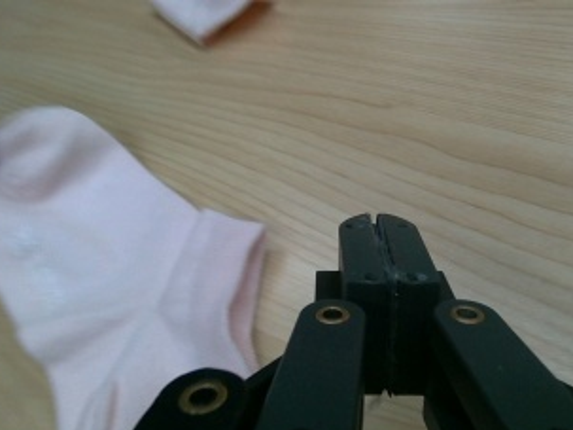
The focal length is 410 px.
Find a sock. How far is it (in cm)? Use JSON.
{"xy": [120, 269], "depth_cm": 17.0}
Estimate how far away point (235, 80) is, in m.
0.227
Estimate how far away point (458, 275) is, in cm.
13.7
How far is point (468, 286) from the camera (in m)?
0.134
